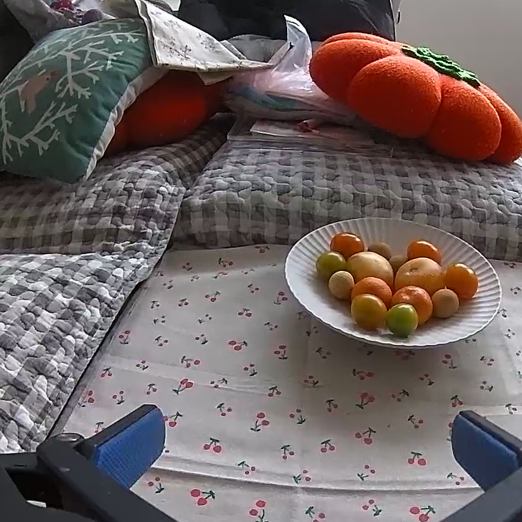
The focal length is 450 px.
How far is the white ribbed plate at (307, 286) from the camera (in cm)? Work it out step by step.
True span ≈ 21.1 cm
Opposite edges: (285, 270), (501, 296)
Apparent span = √((501 - 285)² + (296 - 270)²) = 218 px
Distance = focal length × true span / apparent span = 450 × 21.1 / 218 = 43.6 cm
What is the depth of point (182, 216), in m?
0.52
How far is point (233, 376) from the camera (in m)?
0.38
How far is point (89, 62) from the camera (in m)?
0.50
